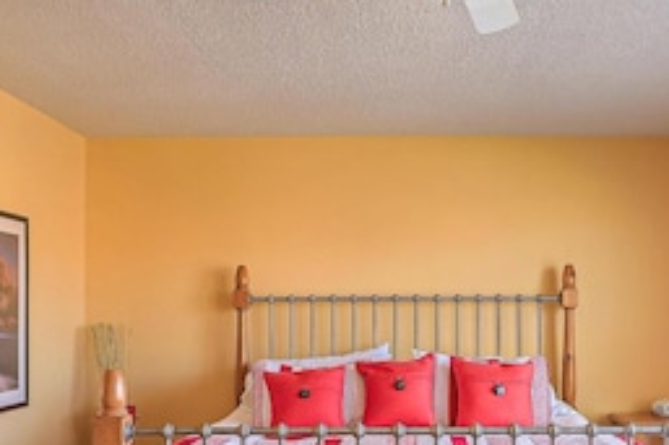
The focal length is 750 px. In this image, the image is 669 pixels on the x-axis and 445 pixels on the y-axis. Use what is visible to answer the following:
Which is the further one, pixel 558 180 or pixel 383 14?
pixel 558 180

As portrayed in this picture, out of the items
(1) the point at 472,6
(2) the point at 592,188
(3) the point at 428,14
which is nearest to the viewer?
(1) the point at 472,6

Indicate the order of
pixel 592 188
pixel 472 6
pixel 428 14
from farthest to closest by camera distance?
pixel 592 188 > pixel 428 14 > pixel 472 6

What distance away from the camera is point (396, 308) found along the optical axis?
4.81 m

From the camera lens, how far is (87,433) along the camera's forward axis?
4.87 m

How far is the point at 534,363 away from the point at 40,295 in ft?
9.44

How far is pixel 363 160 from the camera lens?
4962 millimetres

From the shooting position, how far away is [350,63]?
3609 mm

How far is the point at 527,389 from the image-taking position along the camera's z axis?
391cm

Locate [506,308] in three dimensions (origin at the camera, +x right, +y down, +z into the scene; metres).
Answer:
(1.12, 0.56, 4.75)

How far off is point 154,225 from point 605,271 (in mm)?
2932

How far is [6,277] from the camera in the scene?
4.08 metres

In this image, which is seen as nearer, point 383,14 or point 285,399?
point 383,14

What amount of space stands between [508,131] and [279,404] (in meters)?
2.24

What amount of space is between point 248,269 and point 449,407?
1.60 metres

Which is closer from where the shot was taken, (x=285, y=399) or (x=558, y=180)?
(x=285, y=399)

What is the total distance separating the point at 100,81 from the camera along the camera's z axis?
397 cm

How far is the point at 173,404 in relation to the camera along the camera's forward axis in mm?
4887

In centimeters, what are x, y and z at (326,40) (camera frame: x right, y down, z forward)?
(-1, -75, 332)

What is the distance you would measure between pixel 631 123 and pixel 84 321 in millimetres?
3654

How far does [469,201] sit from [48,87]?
98.3 inches

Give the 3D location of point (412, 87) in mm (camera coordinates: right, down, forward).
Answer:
(416, -669, 3939)

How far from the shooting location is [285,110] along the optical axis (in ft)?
14.5
